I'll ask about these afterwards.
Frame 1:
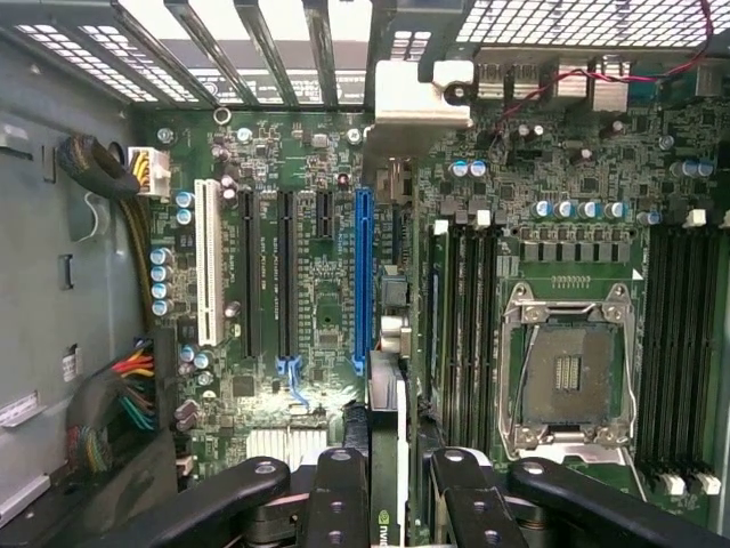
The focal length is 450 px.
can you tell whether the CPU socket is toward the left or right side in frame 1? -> right
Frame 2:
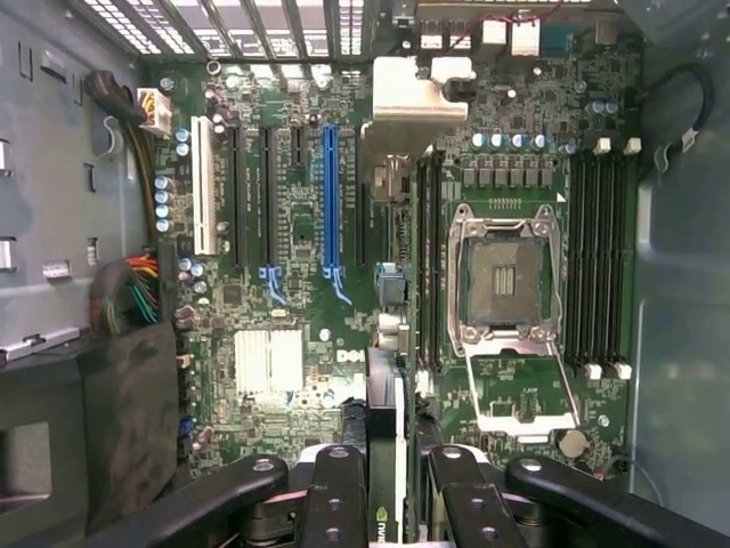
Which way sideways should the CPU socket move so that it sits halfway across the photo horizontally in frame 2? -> left
